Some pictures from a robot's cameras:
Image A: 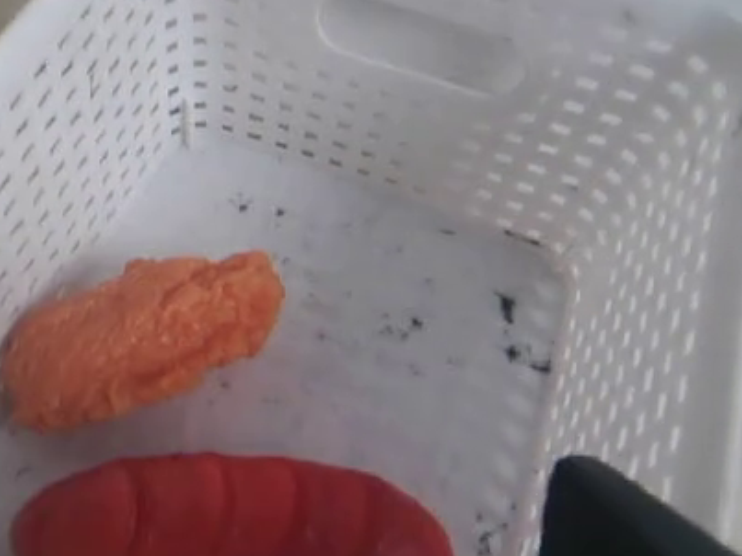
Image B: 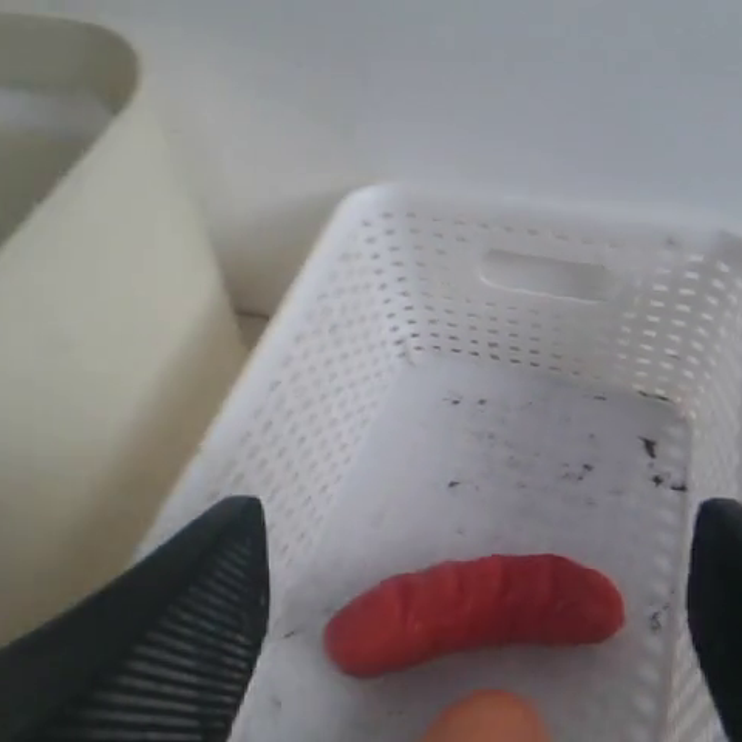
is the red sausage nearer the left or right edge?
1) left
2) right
2)
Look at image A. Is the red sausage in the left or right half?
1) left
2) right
1)
